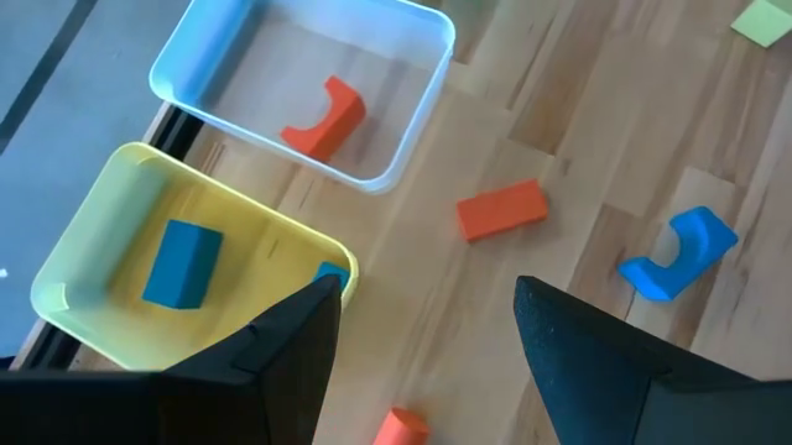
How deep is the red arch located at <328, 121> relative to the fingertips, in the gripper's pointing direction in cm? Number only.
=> 20.2
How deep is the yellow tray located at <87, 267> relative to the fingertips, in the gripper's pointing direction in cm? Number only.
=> 16.0
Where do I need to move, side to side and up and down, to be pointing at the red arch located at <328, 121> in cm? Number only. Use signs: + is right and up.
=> (-6.2, 2.8)
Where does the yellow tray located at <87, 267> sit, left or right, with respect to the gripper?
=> left
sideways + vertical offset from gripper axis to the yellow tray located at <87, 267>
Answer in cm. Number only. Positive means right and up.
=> (-23.4, -7.0)
